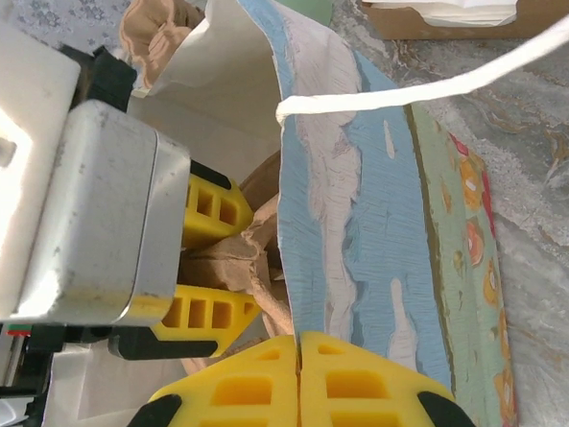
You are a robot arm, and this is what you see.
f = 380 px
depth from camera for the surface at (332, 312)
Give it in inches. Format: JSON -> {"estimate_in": 4.3}
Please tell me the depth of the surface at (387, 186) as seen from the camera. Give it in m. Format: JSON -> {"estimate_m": 0.153}
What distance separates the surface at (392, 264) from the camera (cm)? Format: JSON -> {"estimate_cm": 14.9}
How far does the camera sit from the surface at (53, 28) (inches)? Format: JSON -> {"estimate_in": 26.8}
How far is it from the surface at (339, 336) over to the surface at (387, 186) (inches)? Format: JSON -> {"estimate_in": 2.7}
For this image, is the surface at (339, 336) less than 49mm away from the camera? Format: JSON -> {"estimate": false}
